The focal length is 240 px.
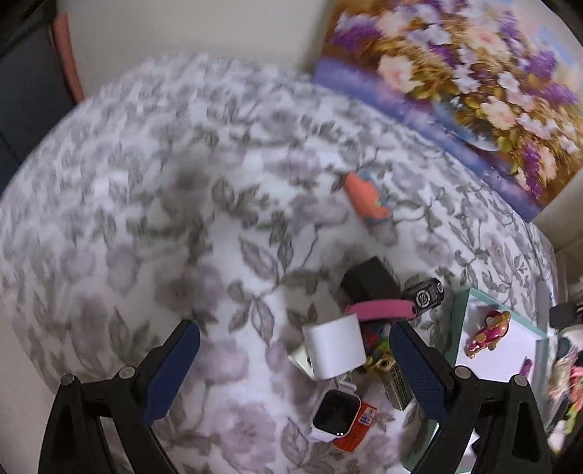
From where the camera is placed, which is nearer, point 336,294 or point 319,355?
point 319,355

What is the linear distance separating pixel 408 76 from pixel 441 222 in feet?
0.90

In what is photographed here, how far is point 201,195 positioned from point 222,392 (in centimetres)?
21.3

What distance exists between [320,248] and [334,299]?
57 mm

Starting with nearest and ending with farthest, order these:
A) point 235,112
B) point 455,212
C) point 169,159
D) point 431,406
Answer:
point 431,406, point 169,159, point 455,212, point 235,112

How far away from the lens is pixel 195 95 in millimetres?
362

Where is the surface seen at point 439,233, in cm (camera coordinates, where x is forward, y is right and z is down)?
(28.9, 20.7, -0.8)

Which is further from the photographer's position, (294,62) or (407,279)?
(294,62)

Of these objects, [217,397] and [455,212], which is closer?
[217,397]

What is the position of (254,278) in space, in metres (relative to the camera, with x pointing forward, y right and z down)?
(0.231, -0.037, 0.040)

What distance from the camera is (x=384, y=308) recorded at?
0.614 feet

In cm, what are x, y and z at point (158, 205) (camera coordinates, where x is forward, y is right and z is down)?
(25.1, -15.7, -3.9)

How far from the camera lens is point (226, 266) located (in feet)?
0.76

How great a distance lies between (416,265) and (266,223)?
186 mm

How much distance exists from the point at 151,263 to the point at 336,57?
1.515 feet

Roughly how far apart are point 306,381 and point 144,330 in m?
0.17

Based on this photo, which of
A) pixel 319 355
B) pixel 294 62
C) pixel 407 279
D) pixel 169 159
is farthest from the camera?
pixel 294 62

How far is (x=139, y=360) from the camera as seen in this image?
0.17 metres

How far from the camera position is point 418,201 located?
1.010ft

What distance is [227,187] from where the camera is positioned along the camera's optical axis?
10.78 inches

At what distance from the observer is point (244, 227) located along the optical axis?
0.25 meters

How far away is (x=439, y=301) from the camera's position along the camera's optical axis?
23.1 centimetres

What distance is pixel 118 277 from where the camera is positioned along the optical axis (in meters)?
0.21
